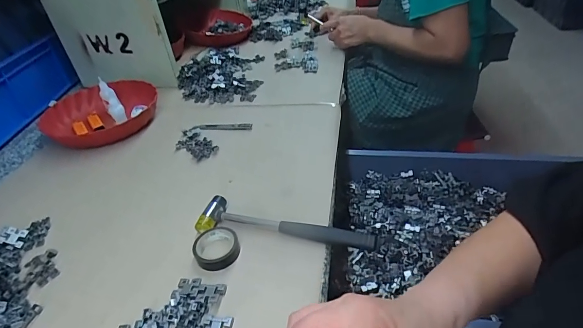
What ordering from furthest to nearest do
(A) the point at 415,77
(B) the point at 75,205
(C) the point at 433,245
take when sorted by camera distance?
(A) the point at 415,77, (C) the point at 433,245, (B) the point at 75,205

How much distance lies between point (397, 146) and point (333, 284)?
0.525 metres

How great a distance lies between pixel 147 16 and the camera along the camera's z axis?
2.818ft

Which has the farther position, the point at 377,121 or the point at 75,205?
the point at 377,121

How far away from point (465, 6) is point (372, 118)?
0.333 m

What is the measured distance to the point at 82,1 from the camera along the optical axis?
0.882 m

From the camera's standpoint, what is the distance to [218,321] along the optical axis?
39.5cm

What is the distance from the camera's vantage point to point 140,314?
0.420m

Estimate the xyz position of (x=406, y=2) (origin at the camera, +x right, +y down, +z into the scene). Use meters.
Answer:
(0.278, -0.390, 0.859)

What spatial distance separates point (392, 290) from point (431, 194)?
26.8cm

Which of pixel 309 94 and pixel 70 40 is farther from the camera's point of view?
pixel 70 40

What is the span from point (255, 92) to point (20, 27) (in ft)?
2.015

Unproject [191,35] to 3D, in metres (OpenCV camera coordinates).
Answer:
(-0.324, -0.419, 1.159)

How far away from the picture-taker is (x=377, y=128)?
3.231 ft

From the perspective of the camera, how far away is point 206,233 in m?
0.494

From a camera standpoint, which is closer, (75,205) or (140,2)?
(75,205)

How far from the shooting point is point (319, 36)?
3.509ft

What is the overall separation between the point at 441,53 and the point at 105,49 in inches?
34.02

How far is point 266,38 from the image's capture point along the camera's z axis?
3.929 ft

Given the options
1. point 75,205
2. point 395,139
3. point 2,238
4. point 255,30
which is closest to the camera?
point 2,238

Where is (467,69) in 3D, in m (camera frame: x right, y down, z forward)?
(0.468, -0.252, 0.950)

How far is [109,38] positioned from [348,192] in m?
0.733

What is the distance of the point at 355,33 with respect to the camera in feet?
3.118
